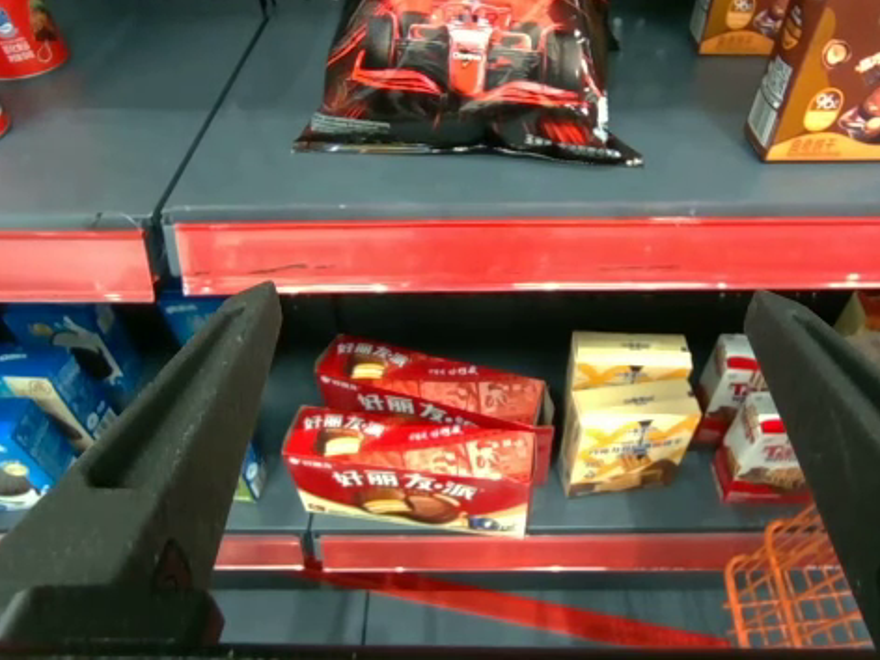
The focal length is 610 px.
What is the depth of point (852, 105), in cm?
36.5
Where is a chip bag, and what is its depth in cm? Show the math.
Location: (467, 66)
Edge pixels: (327, 64), (606, 76)
Size in the image = sqrt((606 - 327)^2 + (76 - 64)^2) = 279 px
True size: about 16.8 cm
Depth = focal length * true size / size in the image = 610 * 16.8 / 279 = 36.7 cm
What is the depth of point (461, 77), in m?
0.344
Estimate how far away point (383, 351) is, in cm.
68.1
